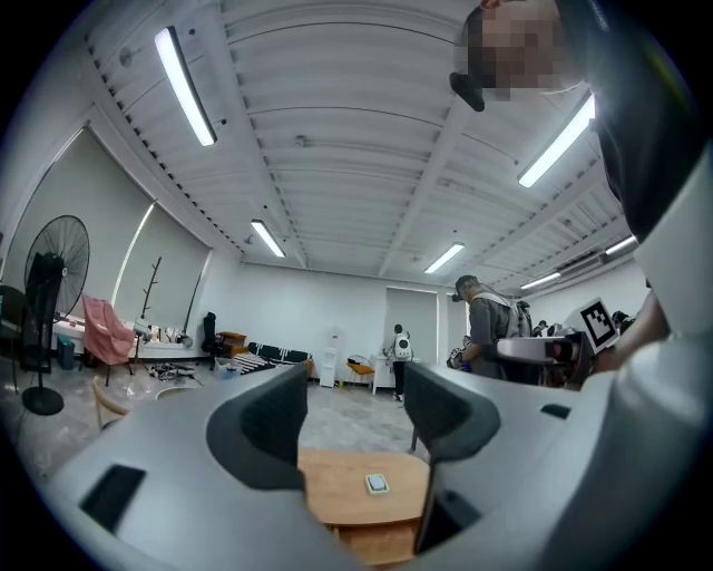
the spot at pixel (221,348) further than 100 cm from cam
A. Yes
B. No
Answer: A
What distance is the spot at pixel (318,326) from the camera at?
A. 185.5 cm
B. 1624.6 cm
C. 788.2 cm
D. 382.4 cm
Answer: D
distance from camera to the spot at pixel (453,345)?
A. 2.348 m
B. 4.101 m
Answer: B
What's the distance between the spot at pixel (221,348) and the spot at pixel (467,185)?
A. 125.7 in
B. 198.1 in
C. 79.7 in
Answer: B
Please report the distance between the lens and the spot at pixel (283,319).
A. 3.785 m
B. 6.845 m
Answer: A
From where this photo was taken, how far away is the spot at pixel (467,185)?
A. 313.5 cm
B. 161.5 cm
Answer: B
